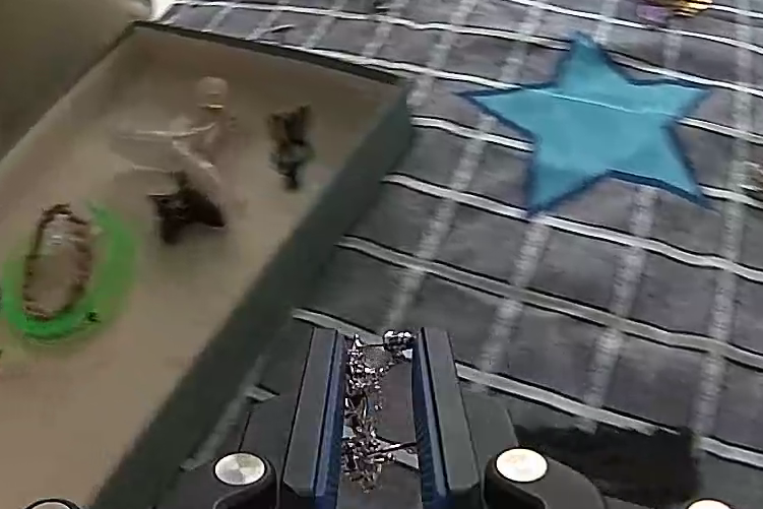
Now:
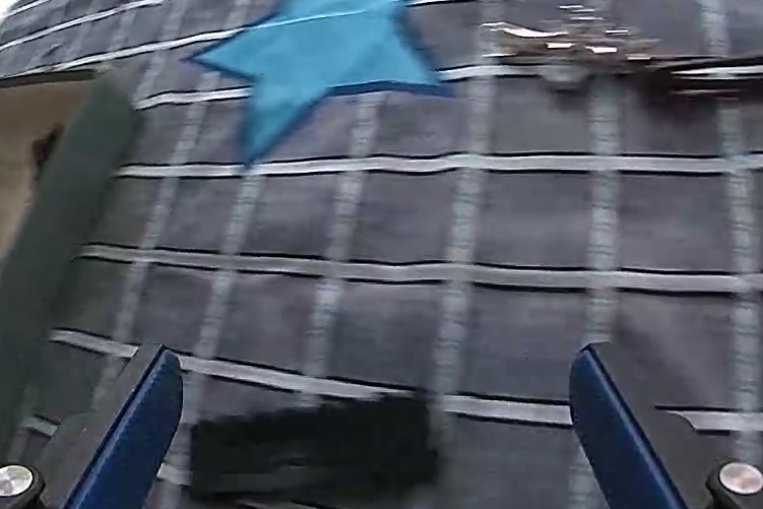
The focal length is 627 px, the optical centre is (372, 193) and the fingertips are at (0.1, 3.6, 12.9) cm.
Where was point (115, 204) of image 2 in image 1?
[381, 206]
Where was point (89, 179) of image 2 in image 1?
[374, 177]
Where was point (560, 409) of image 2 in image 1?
out of view
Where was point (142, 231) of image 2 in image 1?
[417, 240]
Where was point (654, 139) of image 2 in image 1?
out of view
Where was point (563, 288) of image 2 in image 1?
out of view
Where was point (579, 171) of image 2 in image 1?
out of view
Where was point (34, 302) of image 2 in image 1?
[302, 278]
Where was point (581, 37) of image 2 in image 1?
out of view
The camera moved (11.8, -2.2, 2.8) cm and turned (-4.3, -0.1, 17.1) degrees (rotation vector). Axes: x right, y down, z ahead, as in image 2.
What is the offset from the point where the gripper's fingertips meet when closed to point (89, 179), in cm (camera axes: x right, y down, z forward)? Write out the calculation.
In image 1: (374, 177)
Lens distortion: too large to triangulate
Depth ~ 25.6 cm
Right of the camera ~ -12.4 cm
Down from the camera ~ -0.6 cm
From the fingertips = (right, down, depth) - fingertips = (-12.4, -0.6, 25.6) - (0.1, 3.6, 12.9) = (-12.5, -4.2, 12.7) cm
Between the fingers? no
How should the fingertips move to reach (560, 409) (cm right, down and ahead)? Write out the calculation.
In image 1: out of view, so can't triangulate
Depth ~ 15.7 cm
Right of the camera ~ 5.1 cm
Down from the camera ~ 5.9 cm
From the fingertips = (right, down, depth) - fingertips = (5.1, 5.9, 15.7) - (0.1, 3.6, 12.9) = (5.0, 2.3, 2.8) cm
Between the fingers? no
